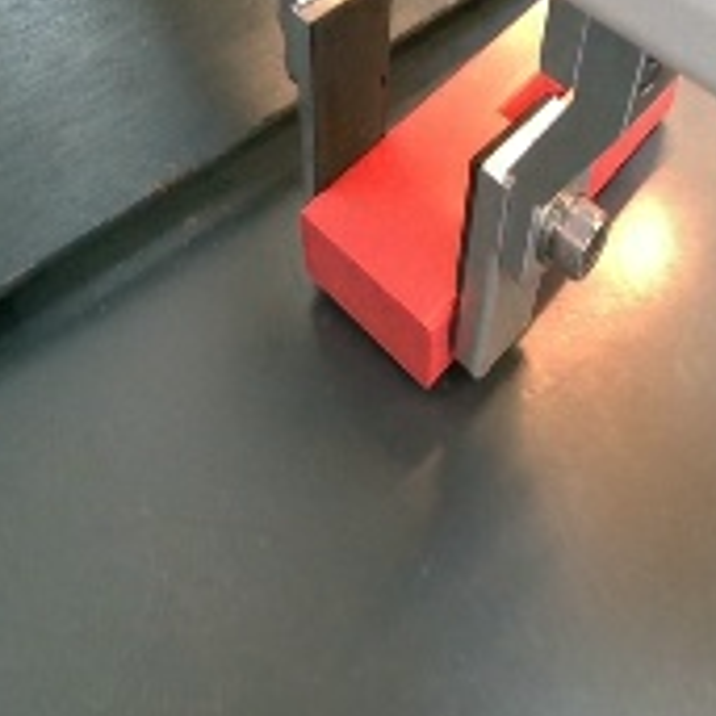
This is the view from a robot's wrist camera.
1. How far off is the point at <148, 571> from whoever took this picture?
About 12.5 centimeters.
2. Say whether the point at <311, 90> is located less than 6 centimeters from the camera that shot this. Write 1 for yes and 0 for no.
0
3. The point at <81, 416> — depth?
About 14.5 centimeters.
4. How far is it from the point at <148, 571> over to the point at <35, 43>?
About 9.9 centimeters.
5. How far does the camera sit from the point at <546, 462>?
About 13.1 centimeters.
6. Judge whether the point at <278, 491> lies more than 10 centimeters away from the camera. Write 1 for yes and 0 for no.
1
